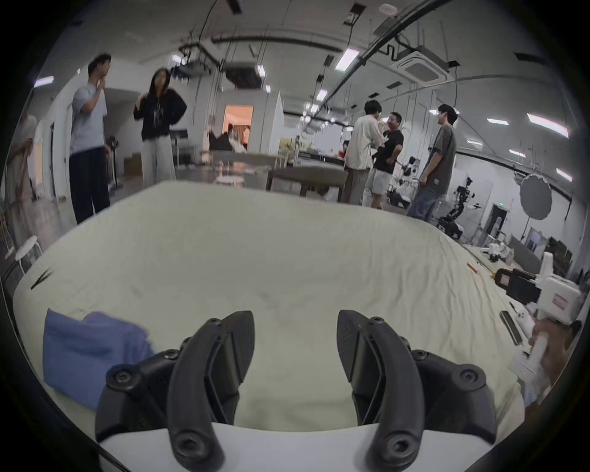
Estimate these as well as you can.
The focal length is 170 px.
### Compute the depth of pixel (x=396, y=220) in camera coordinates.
Approx. 98.1 cm

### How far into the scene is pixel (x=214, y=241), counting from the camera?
Approx. 44.5 cm

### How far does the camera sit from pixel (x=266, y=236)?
Approx. 52.6 cm

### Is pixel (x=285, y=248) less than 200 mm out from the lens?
No

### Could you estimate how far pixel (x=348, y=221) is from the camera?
Approx. 79.0 cm

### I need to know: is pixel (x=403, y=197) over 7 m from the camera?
No

